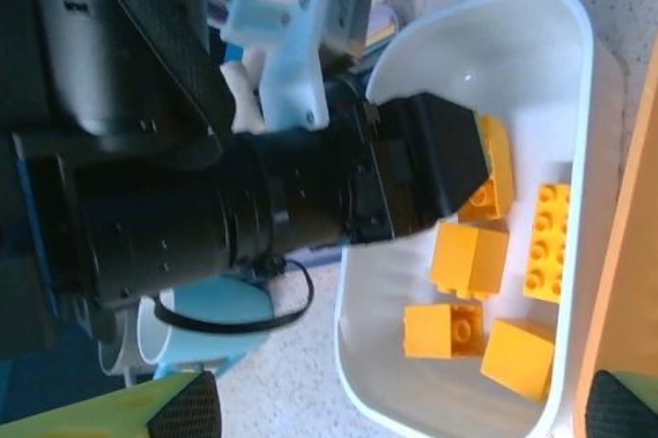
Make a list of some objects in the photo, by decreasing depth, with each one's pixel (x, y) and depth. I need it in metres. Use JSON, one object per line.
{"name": "light blue cup", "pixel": [218, 299], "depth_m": 0.478}
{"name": "orange toy block", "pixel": [434, 330], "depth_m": 0.322}
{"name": "orange toy block", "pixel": [468, 262], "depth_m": 0.312}
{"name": "orange toy block", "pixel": [545, 266], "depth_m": 0.287}
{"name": "orange toy block", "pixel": [519, 354], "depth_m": 0.276}

